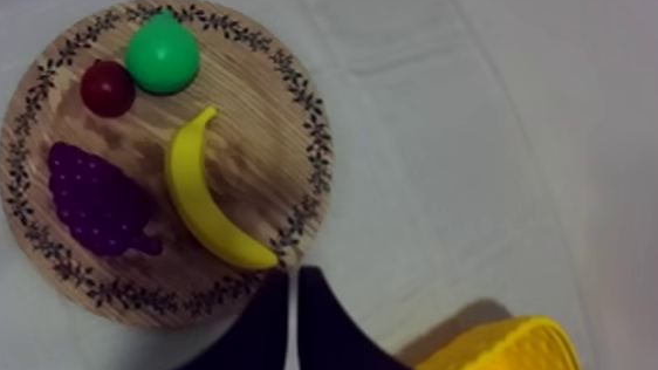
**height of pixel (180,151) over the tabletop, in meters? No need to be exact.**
0.03

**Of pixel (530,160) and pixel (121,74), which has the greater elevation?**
pixel (121,74)

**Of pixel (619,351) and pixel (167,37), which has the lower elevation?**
pixel (619,351)

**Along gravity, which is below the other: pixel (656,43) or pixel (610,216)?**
pixel (610,216)

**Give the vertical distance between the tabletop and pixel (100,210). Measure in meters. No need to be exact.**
0.05

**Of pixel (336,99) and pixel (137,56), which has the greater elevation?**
pixel (137,56)

